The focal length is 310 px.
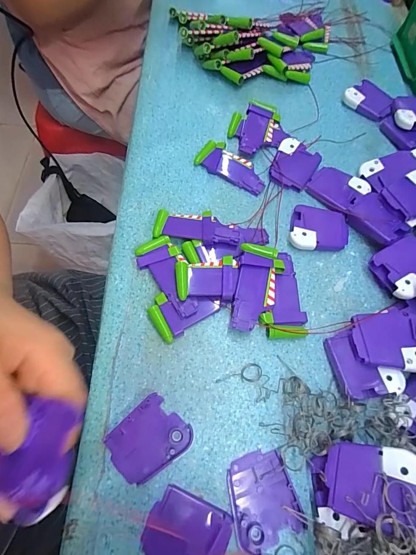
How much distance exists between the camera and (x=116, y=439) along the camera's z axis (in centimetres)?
25.7

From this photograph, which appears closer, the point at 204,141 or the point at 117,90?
the point at 204,141

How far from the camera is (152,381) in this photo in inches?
11.10

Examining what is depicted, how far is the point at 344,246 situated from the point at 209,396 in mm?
210

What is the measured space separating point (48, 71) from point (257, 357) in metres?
0.719

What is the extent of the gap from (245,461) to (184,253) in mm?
196

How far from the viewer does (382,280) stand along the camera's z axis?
1.022 feet

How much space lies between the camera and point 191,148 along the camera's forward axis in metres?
0.394

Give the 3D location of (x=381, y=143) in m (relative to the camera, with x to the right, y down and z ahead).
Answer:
(0.223, -0.172, 0.405)

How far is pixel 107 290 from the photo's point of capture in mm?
316

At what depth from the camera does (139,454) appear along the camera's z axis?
0.254 m

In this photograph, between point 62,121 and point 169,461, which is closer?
point 169,461

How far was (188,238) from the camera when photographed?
32.7 centimetres

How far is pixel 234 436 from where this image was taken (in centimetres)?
26.6

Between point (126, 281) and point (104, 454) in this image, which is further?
point (126, 281)

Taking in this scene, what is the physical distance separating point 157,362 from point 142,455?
0.246ft

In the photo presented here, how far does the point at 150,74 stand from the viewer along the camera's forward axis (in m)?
0.452

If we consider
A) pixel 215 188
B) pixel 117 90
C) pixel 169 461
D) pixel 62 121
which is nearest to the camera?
pixel 169 461

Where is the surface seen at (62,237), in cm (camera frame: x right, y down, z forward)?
(-33.6, -9.3, 72.7)

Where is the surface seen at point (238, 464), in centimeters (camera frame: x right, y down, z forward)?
(2.5, 15.3, 25.6)

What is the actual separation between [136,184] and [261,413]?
0.281 meters

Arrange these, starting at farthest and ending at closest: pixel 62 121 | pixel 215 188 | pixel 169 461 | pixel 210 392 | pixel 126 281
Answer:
pixel 62 121
pixel 215 188
pixel 126 281
pixel 210 392
pixel 169 461

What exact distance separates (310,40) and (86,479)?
2.016 feet
